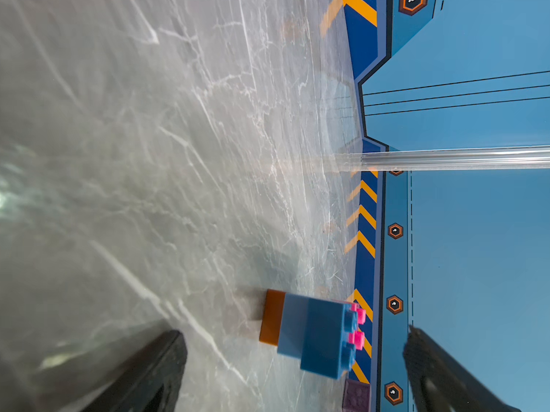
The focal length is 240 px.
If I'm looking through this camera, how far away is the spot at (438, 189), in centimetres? 70.8 centimetres
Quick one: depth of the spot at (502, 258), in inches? 23.4 inches
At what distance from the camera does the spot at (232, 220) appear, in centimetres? 13.2 centimetres
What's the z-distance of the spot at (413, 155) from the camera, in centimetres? 73.7 centimetres
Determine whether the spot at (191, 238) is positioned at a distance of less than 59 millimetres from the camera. no
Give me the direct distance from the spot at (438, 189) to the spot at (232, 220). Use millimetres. 781 millimetres
